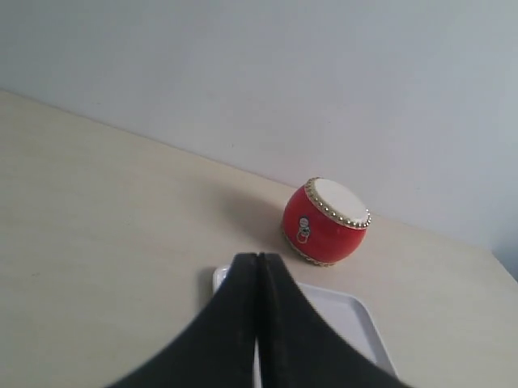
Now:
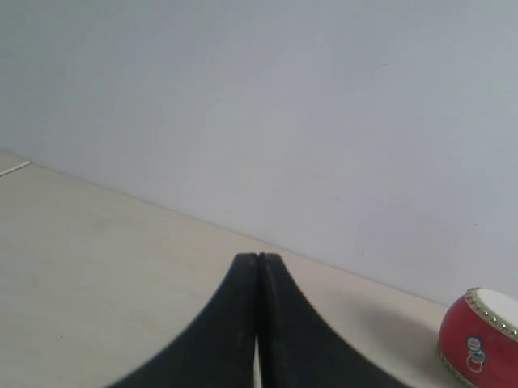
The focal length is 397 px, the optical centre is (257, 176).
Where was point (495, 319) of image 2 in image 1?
[321, 204]
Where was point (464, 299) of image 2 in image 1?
[303, 188]
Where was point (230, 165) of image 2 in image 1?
[97, 55]
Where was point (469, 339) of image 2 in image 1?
[301, 219]
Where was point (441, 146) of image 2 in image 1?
[304, 51]
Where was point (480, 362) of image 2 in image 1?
[306, 235]
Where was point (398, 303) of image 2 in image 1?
[259, 188]
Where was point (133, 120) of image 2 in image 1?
out of view
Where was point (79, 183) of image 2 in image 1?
out of view
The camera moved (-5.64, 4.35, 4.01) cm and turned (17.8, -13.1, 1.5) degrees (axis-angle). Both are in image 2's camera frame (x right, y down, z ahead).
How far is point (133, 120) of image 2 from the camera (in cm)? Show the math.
In image 1: out of view, so can't triangulate
Depth ≈ 66.2 cm
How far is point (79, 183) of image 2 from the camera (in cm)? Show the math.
In image 1: out of view, so can't triangulate
Depth ≈ 69.3 cm
